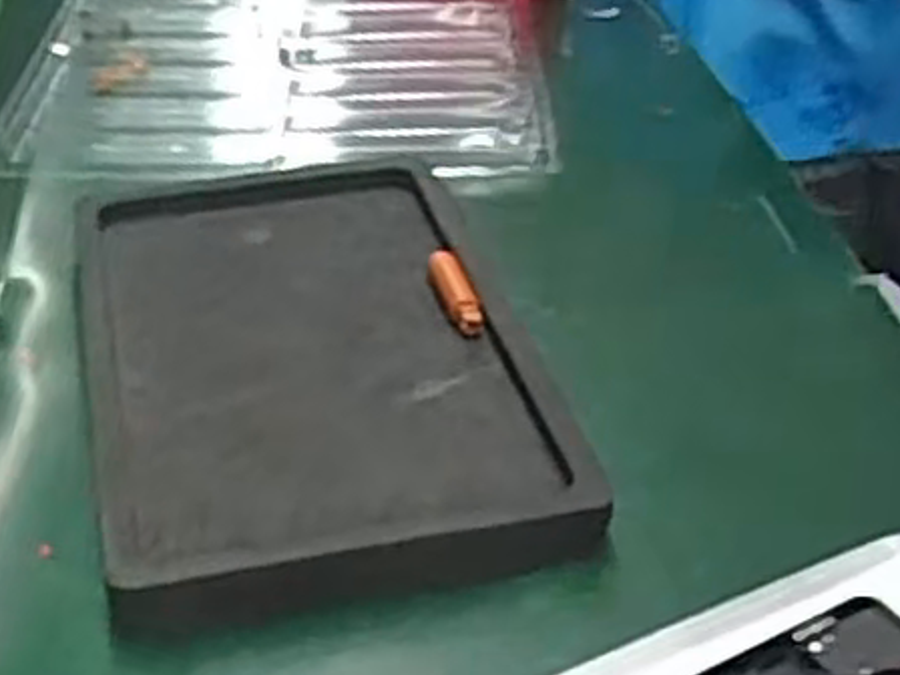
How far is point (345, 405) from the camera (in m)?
0.498
